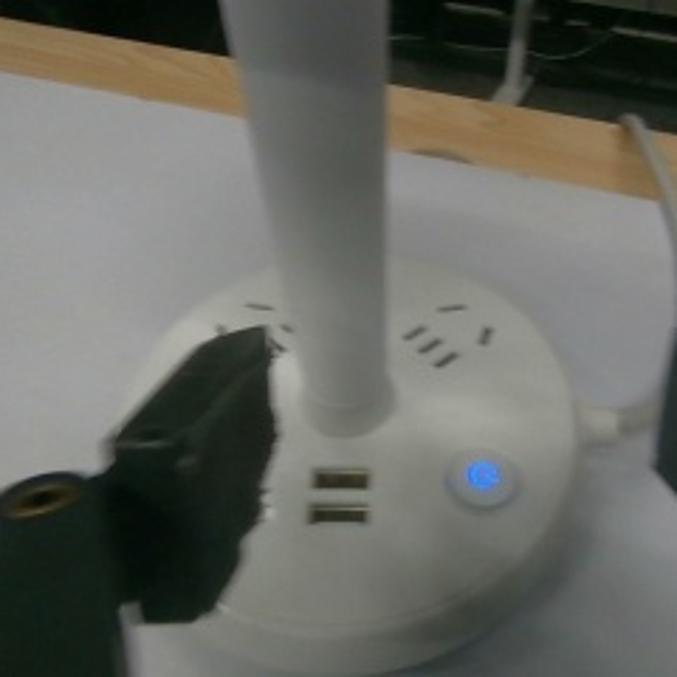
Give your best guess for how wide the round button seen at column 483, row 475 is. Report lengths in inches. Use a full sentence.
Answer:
The round button seen at column 483, row 475 measures 0.6 inches across.
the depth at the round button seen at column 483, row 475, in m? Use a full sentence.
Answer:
In camera coordinates, the round button seen at column 483, row 475 has a depth of 0.143 metres.
